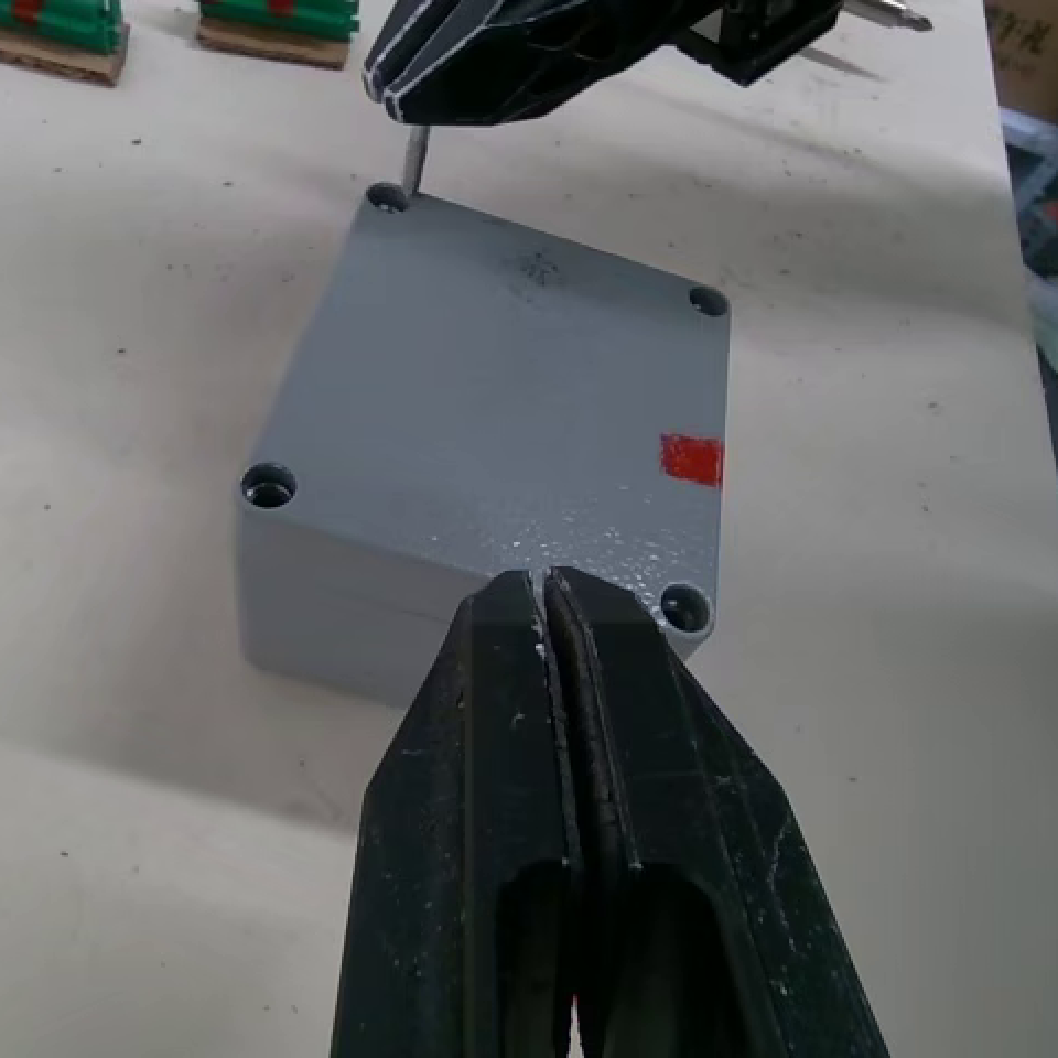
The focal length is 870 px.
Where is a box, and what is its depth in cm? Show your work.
Position in the image: (327, 618)
Edges: (259, 438), (721, 468)
Size in pixels = sqrt((721 - 259)^2 + (468 - 438)^2) = 463 px
Physical size ≈ 7.3 cm
Distance = focal length * physical size / size in pixels = 870 * 7.3 / 463 = 13.7 cm
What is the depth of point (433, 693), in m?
0.075
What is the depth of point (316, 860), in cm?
14.4
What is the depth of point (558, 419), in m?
0.139
